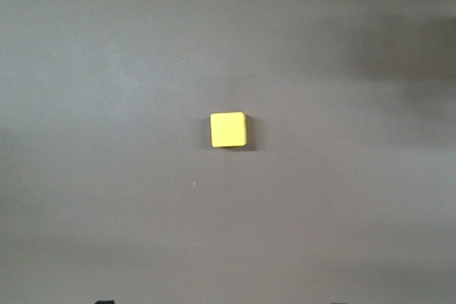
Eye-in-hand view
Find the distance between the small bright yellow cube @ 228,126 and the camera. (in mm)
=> 545
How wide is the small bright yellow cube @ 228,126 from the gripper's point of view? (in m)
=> 0.051
